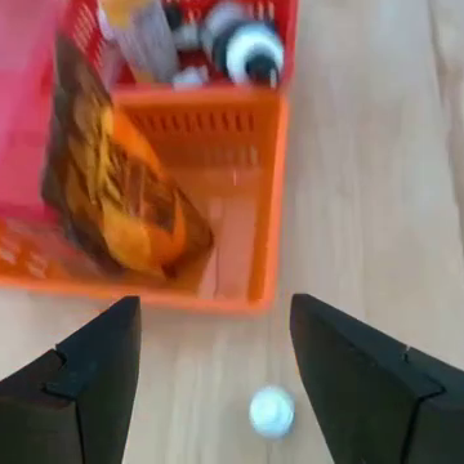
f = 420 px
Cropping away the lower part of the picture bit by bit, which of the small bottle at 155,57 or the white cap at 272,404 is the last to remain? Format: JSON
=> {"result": "the small bottle"}
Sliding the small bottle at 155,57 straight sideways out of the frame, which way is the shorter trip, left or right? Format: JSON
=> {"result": "left"}
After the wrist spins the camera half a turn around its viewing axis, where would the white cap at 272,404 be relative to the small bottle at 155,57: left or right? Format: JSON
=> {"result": "left"}
